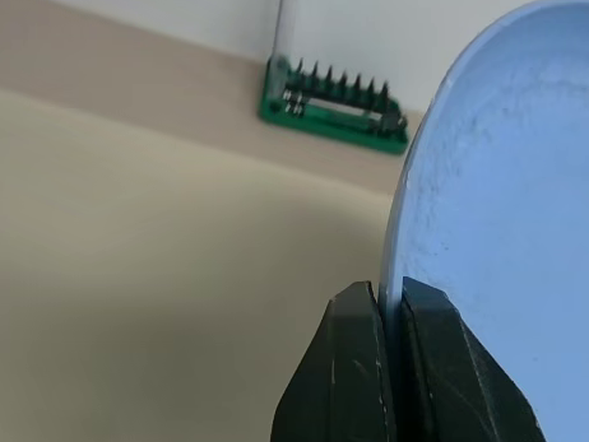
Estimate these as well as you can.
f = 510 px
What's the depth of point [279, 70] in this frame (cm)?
54.4 centimeters.
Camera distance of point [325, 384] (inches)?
2.6 inches.
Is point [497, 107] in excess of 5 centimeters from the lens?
Yes.
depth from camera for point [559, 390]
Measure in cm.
11.9 centimeters.
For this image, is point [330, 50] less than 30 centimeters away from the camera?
No.
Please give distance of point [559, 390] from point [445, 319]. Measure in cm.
6.8 centimeters.
